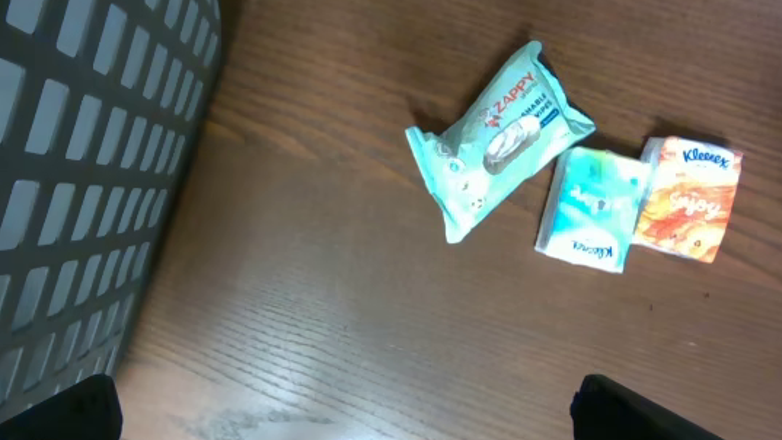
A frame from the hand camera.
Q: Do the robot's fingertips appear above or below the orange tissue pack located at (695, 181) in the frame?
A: Below.
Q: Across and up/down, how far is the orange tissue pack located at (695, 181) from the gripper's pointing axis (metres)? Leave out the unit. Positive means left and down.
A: (-0.223, 0.027)
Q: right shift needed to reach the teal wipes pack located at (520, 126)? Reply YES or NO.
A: YES.
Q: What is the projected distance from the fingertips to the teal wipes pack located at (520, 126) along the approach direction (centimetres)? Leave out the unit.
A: 22.6
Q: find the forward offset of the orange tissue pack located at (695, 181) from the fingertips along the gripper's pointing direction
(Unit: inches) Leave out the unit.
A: 8.3
